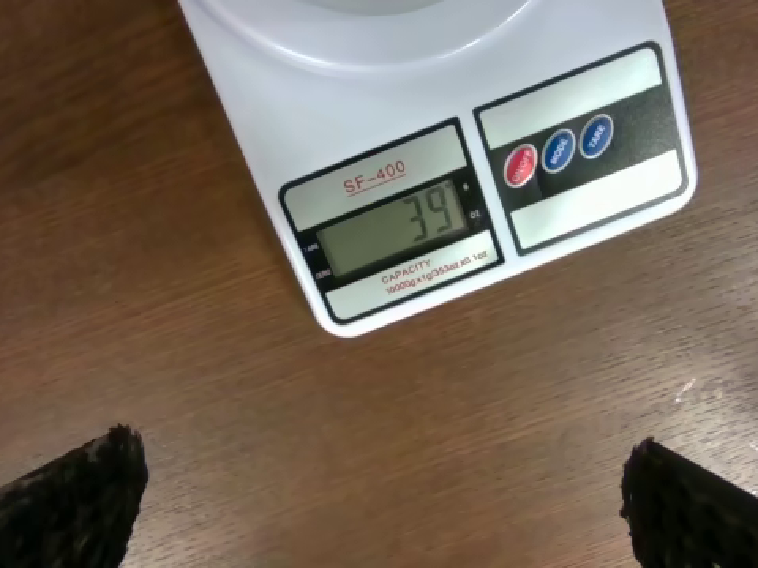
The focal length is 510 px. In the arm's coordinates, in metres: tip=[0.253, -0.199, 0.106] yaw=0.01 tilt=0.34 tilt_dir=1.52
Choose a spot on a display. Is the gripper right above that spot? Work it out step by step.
Display: at (394, 239)
Where the gripper would land: (385, 334)
Gap right in the picture ~ 0.002 m
Gap up in the picture ~ 0.040 m
Picture right, in the arm's axes = (cos(yaw), sin(yaw)) = (cos(0.01), sin(0.01)) = (1.000, 0.010)
Picture up, in the arm's axes = (-sin(yaw), cos(yaw)) = (-0.010, 1.000)
Move = gap right * picture right + gap up * picture up = 0.002 * (1.000, 0.010) + 0.040 * (-0.010, 1.000) = (0.002, 0.040) m
New position = tip + move = (0.253, -0.199) + (0.002, 0.040) = (0.255, -0.159) m
Length of the move = sqrt(0.002**2 + 0.040**2) = 0.040 m
Lined up (within 0.02 m)? 0.040 >= 0.02, so no
